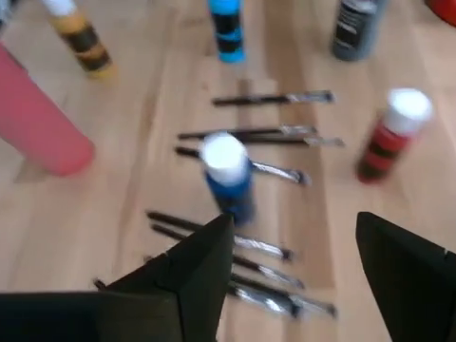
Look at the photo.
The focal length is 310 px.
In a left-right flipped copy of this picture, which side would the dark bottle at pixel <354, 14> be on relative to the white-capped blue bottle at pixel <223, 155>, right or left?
Left
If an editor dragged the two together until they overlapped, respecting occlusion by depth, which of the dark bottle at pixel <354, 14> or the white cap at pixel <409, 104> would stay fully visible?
The white cap
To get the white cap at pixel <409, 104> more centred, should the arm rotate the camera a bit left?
No
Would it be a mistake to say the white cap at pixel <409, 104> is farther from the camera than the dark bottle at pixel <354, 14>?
Yes
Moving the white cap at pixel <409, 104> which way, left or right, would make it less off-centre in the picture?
Left
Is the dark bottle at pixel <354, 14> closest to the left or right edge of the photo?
Right
